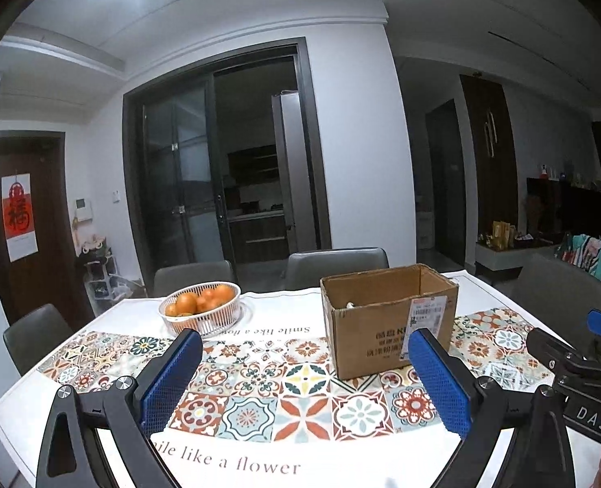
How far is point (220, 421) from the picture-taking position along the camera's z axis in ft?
1.043

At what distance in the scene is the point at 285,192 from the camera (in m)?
1.844

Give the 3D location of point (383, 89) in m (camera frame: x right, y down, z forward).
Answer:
(0.543, -1.040, 1.375)

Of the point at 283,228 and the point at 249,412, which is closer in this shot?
the point at 249,412

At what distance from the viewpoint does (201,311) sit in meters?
0.659

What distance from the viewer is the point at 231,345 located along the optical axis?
553mm

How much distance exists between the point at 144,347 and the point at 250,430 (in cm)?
42.6

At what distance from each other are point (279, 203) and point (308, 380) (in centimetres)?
345.5

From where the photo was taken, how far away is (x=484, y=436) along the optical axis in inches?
1.53

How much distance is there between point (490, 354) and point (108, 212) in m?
2.490

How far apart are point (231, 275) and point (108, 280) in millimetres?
1542

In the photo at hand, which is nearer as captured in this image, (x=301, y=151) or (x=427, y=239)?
(x=301, y=151)

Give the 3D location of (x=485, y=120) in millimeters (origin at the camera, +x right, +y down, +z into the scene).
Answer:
(2004, -1395, 1940)

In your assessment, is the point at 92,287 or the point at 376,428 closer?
the point at 376,428

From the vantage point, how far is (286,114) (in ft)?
5.463

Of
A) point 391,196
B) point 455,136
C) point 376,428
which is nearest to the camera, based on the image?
point 376,428

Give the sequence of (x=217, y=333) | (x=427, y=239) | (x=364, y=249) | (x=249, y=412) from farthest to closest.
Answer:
(x=427, y=239) > (x=364, y=249) > (x=217, y=333) > (x=249, y=412)

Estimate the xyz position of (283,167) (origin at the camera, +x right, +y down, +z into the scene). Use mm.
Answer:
(-127, -567, 1798)

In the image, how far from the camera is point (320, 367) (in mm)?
444

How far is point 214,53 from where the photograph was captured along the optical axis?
53.86 inches

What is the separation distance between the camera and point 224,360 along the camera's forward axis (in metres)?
0.489

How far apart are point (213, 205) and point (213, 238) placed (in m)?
0.249

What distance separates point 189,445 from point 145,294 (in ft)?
6.275
